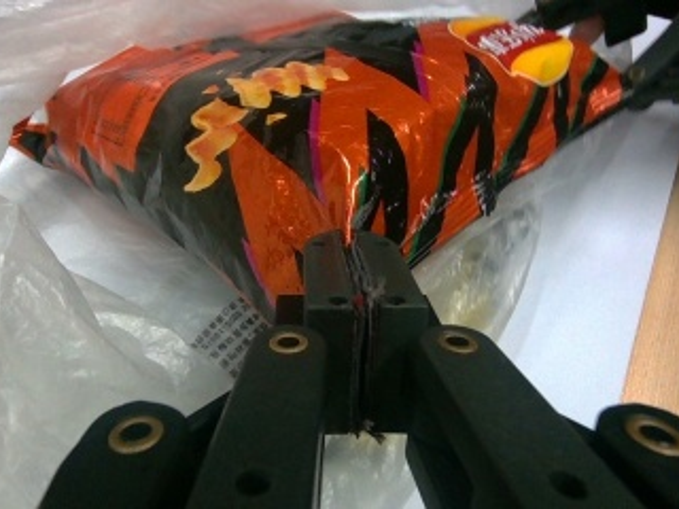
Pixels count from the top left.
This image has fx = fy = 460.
Give the depth of the point at (658, 384) relative to the camera.

202 mm

Give the depth of the point at (531, 115) relative to the camera.

165 mm

Give the depth of the point at (472, 312) relative to the camera.

207 mm

Give the depth of the point at (332, 370) relative to the camera.

80 mm

Give the depth of the point at (663, 242) relative to the camera.

247 mm

Give the depth of the point at (128, 227) relative to the camera.

215 mm

Tell me how far into the scene the point at (209, 384) sits, measured from the camera.

171 mm

